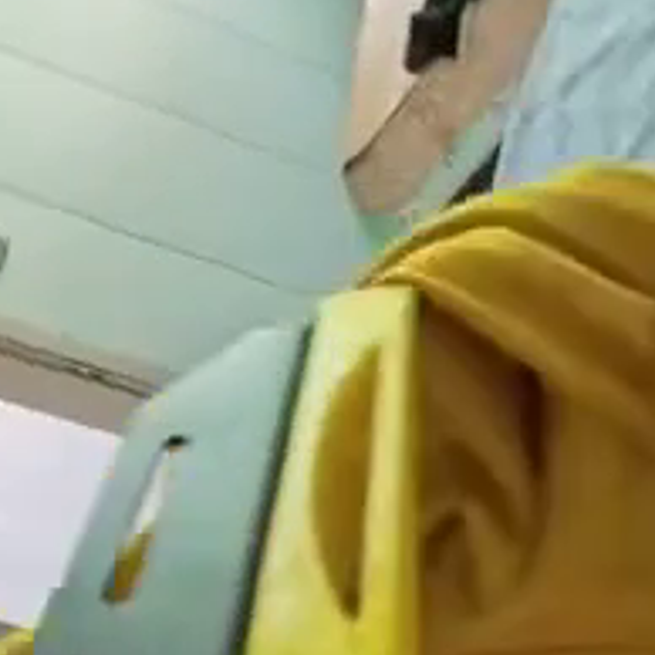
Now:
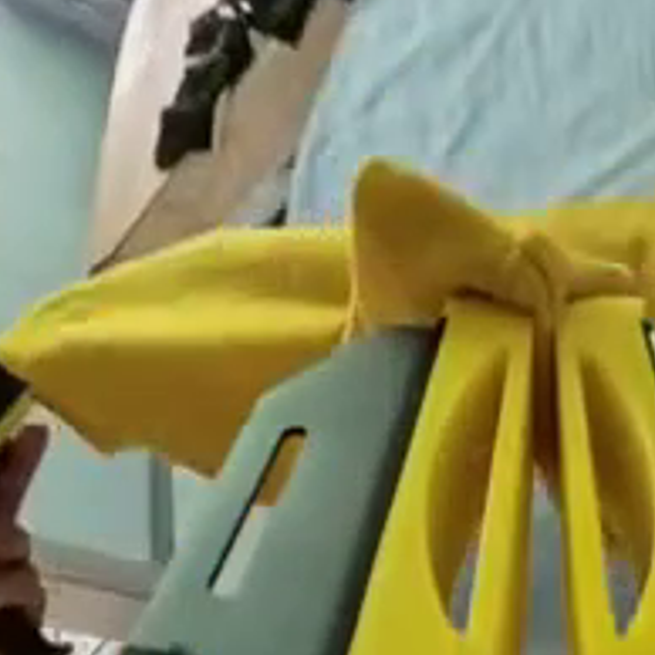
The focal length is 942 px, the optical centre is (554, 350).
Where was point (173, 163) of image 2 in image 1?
[422, 67]
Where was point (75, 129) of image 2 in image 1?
[339, 17]
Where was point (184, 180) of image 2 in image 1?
[431, 84]
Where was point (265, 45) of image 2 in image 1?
out of view
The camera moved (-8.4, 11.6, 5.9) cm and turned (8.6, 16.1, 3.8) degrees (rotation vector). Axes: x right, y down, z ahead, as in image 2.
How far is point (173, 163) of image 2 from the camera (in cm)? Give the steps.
Same point in image 1: (422, 67)
Lens distortion: too large to triangulate
Estimated depth ~ 203.3 cm
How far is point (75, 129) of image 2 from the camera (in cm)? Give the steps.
Same point in image 1: (339, 17)
Lens distortion: too large to triangulate
Estimated depth ~ 326.8 cm
